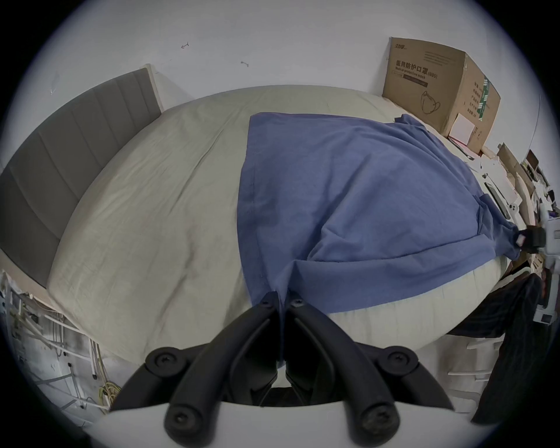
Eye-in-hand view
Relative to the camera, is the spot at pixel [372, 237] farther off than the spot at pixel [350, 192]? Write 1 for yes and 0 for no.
0
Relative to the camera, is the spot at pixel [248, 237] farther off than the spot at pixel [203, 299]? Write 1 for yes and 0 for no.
1
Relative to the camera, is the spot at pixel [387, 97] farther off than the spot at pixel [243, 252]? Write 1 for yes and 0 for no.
1
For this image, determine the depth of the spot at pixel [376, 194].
202 mm
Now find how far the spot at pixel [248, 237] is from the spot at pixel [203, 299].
78 mm
